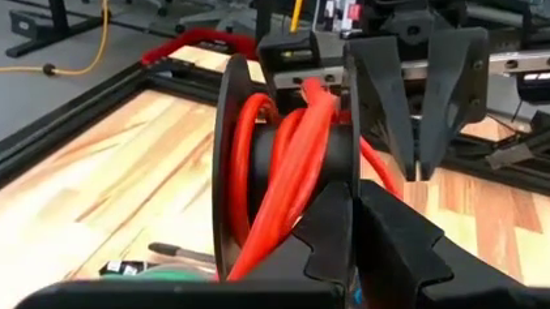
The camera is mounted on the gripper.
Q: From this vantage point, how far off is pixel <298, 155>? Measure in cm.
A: 10.5
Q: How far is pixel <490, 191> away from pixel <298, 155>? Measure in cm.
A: 50.1
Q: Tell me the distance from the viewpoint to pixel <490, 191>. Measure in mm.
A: 524
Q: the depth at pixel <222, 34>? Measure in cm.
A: 268.0
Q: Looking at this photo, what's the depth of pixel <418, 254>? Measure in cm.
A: 6.5
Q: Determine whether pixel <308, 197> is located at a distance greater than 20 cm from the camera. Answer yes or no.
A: No.
